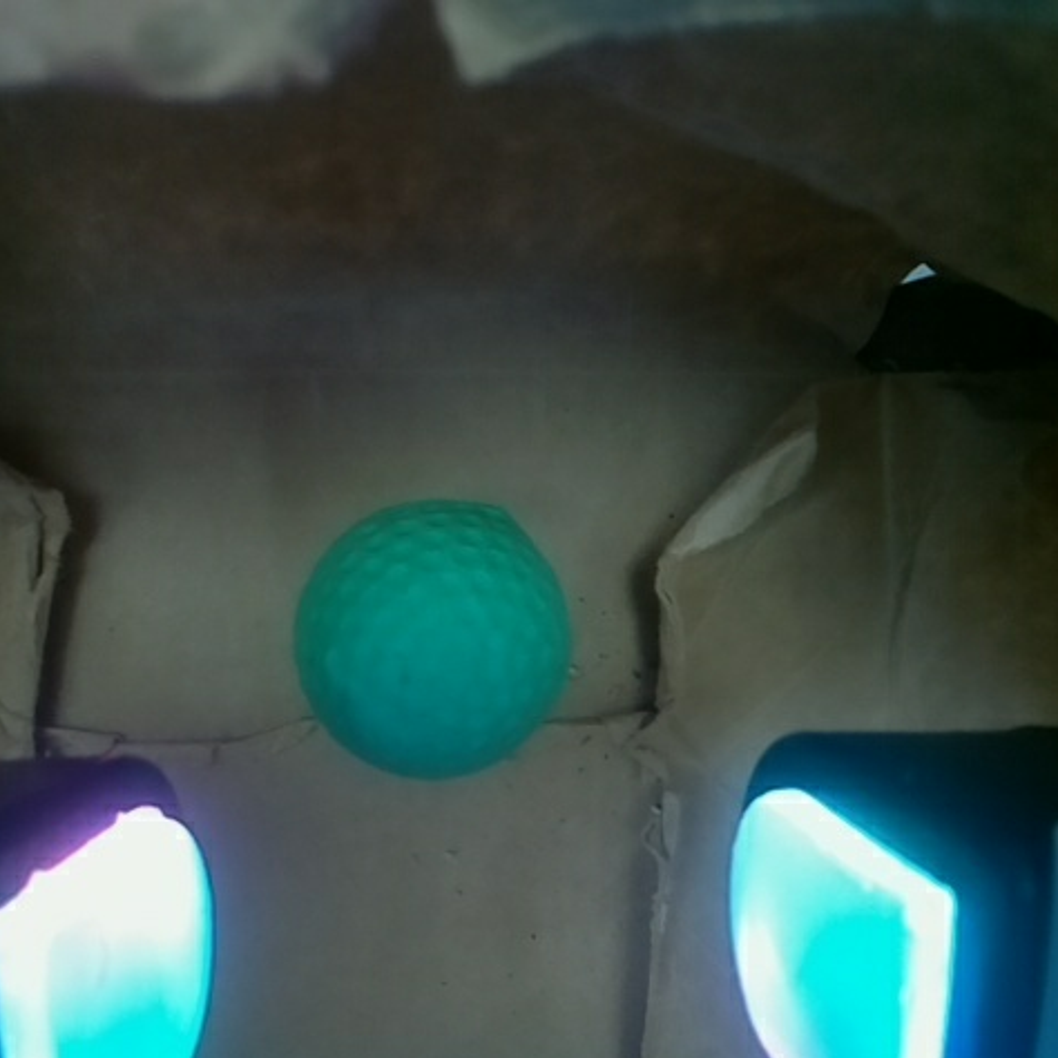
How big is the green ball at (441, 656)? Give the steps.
True span: about 3.8 cm
Edges: (371, 516), (494, 762)
Span in the image = sqrt((494 - 371)^2 + (762 - 516)^2) = 275 px
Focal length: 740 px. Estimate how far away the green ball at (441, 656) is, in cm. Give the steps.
Depth = focal length * true span / span in the image = 740 * 3.8 / 275 = 10.2 cm
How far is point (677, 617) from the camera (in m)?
0.124
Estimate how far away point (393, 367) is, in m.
0.126
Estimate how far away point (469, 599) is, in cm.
9.6
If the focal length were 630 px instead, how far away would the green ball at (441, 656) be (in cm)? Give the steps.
Depth = focal length * true span / span in the image = 630 * 3.8 / 275 = 8.7 cm
